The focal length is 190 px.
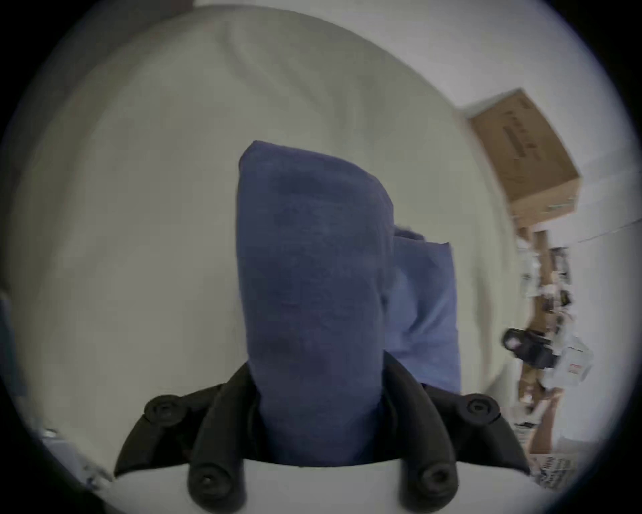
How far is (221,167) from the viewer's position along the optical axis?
0.120 meters

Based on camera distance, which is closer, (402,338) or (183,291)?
(183,291)

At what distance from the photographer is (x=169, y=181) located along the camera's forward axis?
0.339 feet

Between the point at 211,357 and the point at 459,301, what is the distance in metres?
0.266

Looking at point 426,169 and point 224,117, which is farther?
point 426,169

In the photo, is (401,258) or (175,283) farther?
(401,258)

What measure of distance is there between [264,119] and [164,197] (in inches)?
4.36

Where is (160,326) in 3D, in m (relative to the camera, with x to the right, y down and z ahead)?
(-0.105, 0.045, 0.090)

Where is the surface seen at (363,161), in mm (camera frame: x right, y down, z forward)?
(43, -98, 174)

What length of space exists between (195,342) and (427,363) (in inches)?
8.21

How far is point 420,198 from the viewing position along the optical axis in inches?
7.82

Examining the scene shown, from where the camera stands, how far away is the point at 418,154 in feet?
0.726

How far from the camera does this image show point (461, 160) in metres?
0.300

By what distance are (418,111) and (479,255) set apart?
29.5 centimetres

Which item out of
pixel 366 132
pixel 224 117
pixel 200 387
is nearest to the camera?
pixel 200 387

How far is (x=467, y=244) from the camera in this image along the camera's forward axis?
0.751 feet

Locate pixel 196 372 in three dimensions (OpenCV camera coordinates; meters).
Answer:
(-0.083, 0.076, 0.093)

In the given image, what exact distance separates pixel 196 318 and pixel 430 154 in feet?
1.147

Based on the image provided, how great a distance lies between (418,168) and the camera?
213 mm

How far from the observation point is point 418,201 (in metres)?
0.196

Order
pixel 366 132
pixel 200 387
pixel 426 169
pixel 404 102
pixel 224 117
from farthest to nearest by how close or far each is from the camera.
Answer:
pixel 404 102
pixel 426 169
pixel 366 132
pixel 224 117
pixel 200 387

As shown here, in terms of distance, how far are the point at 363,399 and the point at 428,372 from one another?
5.97 inches

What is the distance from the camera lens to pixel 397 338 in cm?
15.1
